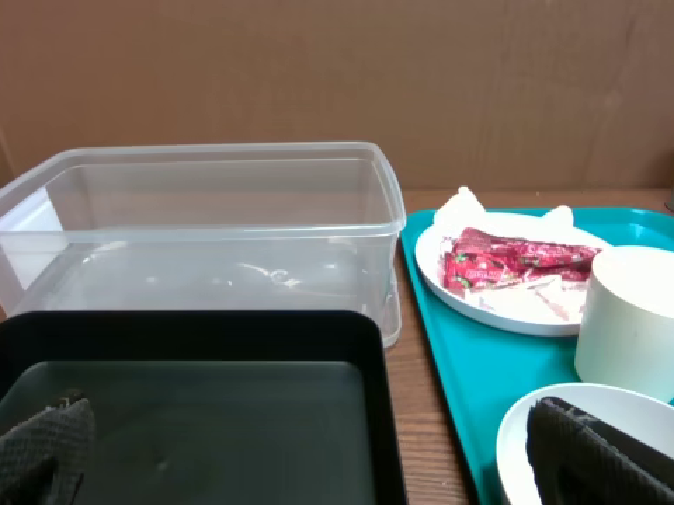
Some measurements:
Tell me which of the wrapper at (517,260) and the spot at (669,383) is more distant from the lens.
Of the wrapper at (517,260) and the spot at (669,383), the more remote from the camera is the wrapper at (517,260).

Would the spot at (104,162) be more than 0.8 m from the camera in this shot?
No.

